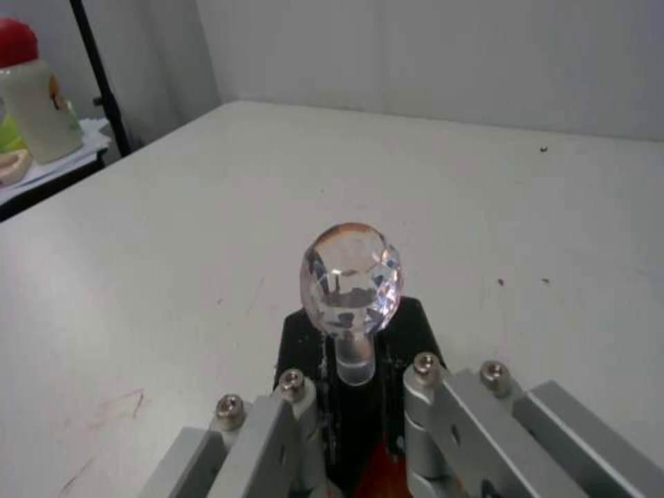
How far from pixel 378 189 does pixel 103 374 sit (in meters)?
0.215

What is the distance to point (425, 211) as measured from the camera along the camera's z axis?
0.250 meters

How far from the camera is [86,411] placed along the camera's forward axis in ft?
0.581

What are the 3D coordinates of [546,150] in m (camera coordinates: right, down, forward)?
(0.177, -0.063, 0.276)

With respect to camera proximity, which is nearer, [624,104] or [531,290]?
[531,290]

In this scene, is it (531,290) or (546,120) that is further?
(546,120)

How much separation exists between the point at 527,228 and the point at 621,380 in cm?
9.2

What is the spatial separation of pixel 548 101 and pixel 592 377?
20.5 centimetres

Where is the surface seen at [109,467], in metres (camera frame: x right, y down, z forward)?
(-0.103, 0.075, 0.154)

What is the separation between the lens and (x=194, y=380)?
180 mm

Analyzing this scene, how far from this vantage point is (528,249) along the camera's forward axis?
0.206m

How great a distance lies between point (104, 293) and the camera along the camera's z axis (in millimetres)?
248

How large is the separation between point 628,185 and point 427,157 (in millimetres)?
143

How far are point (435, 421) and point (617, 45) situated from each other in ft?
0.915

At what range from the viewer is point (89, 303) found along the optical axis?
242 millimetres

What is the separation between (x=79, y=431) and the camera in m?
0.169

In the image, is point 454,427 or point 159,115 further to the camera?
point 159,115

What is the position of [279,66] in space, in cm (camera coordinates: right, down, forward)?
(-7.6, -19.5, 47.2)

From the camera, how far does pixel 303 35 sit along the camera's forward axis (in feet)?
1.376

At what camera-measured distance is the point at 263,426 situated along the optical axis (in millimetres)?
73

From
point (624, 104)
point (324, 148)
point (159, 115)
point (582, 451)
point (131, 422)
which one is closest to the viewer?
point (582, 451)

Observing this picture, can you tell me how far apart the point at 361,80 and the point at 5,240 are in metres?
0.403

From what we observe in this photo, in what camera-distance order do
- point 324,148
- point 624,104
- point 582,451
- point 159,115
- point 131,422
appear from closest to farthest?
point 582,451 → point 131,422 → point 624,104 → point 324,148 → point 159,115
